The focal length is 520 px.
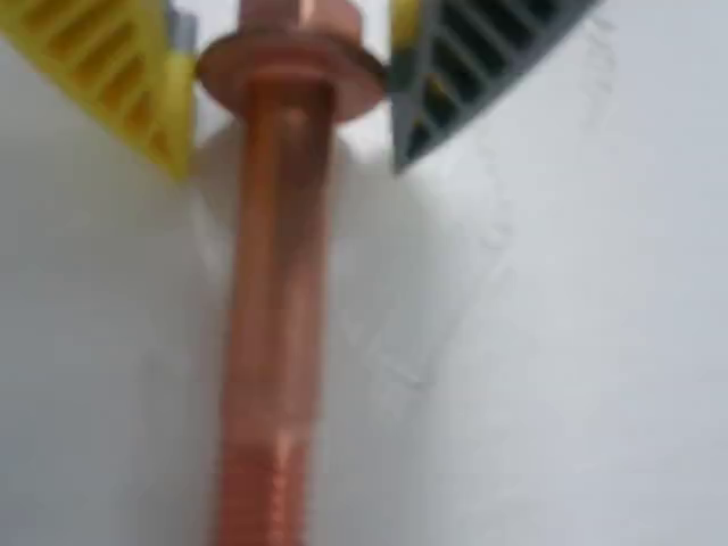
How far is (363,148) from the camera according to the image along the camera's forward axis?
0.387 feet

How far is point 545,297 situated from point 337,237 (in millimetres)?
50

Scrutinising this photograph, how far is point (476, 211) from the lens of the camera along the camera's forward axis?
0.12 meters

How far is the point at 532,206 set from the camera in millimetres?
113

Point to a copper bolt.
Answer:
(279, 342)

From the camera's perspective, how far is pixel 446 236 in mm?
118

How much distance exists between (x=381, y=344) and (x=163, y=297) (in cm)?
5.2

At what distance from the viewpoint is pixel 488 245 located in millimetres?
117

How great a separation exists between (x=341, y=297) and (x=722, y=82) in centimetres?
9.0

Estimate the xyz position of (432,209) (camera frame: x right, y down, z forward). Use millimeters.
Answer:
(18, -13, 118)

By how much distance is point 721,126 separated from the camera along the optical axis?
4.03 inches

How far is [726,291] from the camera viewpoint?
0.11 meters

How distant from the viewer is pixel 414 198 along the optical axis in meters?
0.12

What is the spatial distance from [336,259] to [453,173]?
0.110ft

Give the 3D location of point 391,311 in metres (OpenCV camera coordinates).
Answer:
(0.010, 0.011, 0.124)
